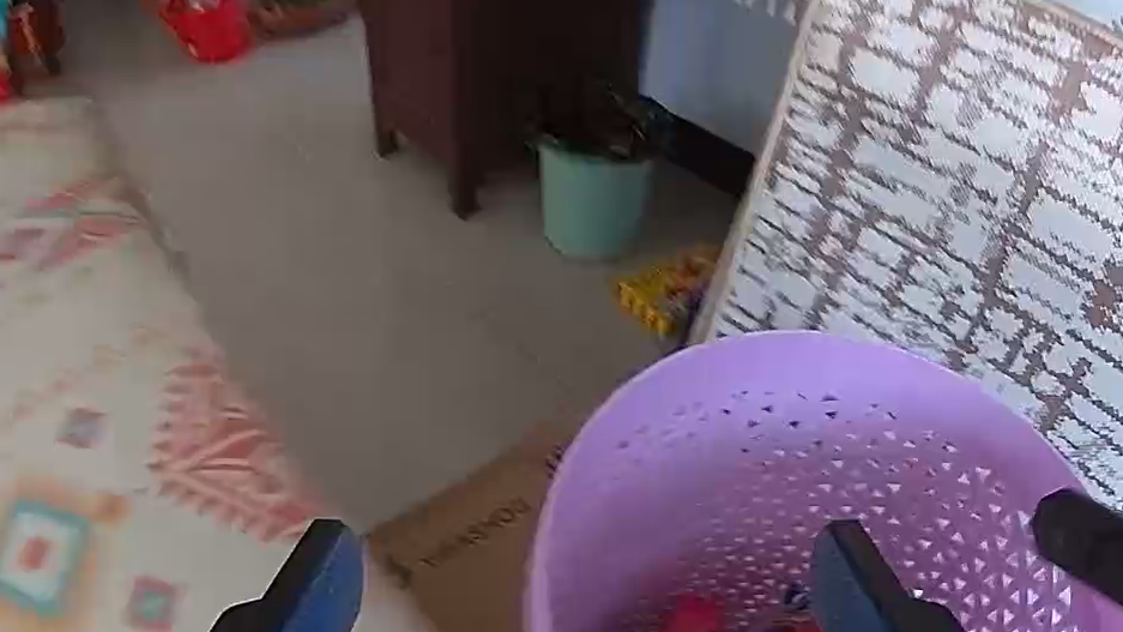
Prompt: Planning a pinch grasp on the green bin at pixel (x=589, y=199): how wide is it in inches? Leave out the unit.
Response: 7.8

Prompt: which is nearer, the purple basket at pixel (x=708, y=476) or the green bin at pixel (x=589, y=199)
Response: purple basket

